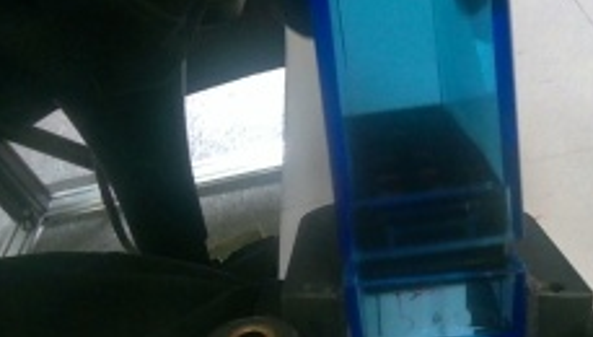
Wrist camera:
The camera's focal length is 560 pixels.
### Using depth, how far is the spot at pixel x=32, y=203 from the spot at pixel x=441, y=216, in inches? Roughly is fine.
65

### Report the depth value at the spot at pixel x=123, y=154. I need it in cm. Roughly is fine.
44

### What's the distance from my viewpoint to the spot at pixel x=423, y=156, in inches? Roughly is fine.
3

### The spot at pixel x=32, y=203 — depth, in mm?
1562

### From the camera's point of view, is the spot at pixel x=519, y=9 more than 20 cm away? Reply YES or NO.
YES.

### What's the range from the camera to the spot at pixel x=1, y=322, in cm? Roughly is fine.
28

